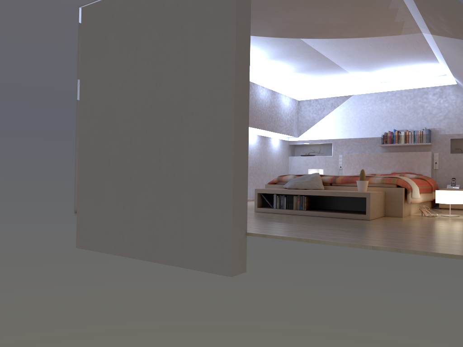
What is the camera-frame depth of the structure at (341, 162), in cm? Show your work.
Edge pixels: (340, 154), (340, 169)
Real size parallel to the image plane ≈ 30.2 cm
Size in pixels = 169 − 154 = 15 px
Focal length ≈ 400 px
Depth = focal length × real size ÷ size in pixels = 400 × 30.2 ÷ 15 = 805.3 cm
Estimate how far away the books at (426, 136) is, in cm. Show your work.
Edge pixels: (425, 127), (425, 143)
Real size parallel to the image plane ≈ 28.3 cm
Size in pixels = 143 − 127 = 16 px
Depth = focal length × real size ÷ size in pixels = 400 × 28.3 ÷ 16 = 707.5 cm
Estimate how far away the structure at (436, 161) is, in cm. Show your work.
Edge pixels: (435, 153), (436, 169)
Real size parallel to the image plane ≈ 30.0 cm
Size in pixels = √((436 − 435)² + (169 − 153)²) = 16 px
Depth = focal length × real size ÷ size in pixels = 400 × 30.0 ÷ 16 = 750.0 cm
